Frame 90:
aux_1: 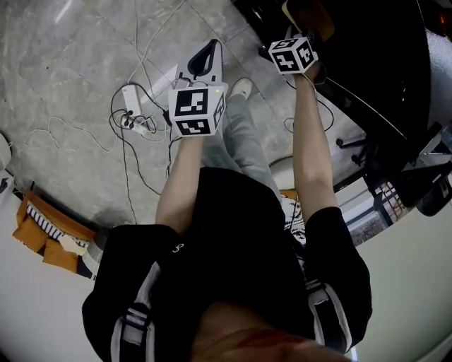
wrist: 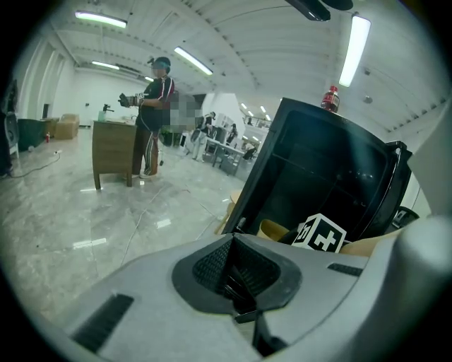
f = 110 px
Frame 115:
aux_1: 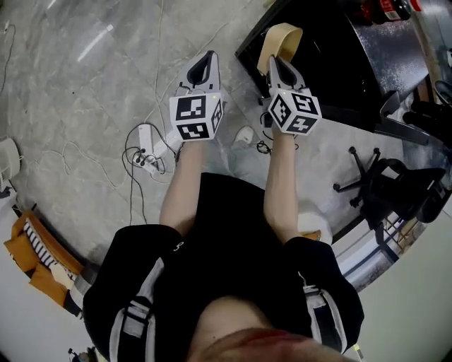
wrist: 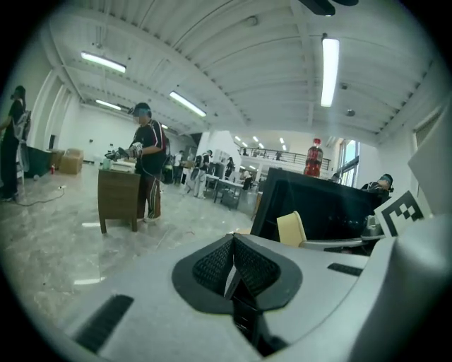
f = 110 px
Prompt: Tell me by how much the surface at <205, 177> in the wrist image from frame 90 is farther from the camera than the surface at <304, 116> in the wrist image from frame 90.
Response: 6.7 feet

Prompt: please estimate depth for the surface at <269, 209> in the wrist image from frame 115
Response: 1.1 feet

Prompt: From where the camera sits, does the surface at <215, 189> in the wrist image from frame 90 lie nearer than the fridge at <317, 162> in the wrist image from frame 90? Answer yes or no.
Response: no

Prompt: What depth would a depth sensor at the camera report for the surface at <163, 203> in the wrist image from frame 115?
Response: 6.8 feet

